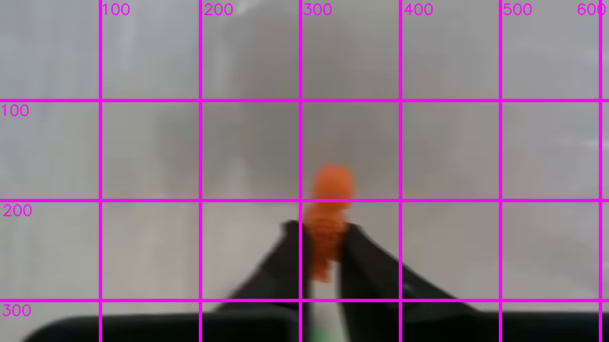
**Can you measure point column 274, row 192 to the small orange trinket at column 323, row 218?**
26 mm.

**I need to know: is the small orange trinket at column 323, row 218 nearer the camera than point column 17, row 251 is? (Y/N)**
Y.

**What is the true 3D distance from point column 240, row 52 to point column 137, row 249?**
77 mm.

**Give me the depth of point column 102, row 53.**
108 mm.

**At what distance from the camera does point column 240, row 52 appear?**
108 mm.

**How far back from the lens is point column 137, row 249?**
122 mm.

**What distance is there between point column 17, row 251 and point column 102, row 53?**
79 mm.

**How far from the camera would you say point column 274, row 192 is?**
119 mm.

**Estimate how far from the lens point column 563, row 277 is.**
127 mm.

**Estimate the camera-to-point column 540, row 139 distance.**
116 mm.

